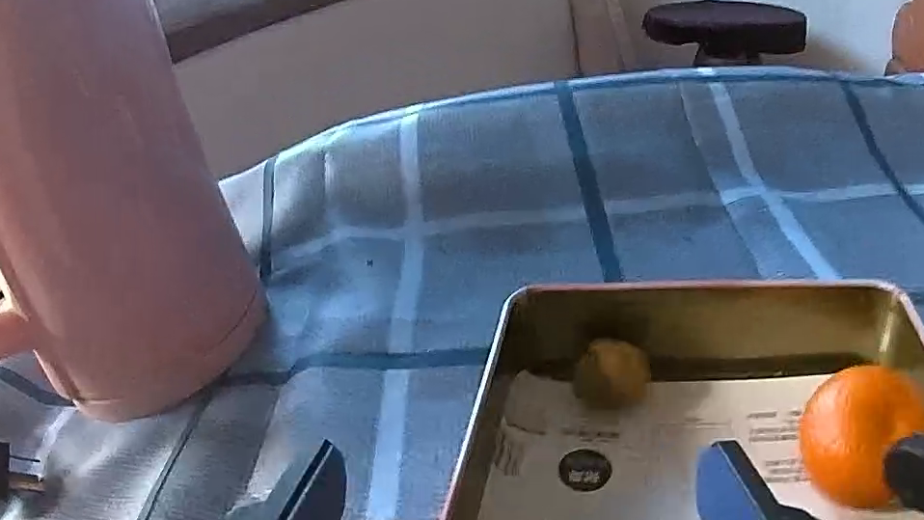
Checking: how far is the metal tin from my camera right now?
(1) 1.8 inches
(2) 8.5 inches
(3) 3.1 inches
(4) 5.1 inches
2
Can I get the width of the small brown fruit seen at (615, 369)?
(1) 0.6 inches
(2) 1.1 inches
2
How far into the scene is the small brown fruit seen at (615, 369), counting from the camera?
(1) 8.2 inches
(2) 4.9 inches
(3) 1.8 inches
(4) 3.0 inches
1
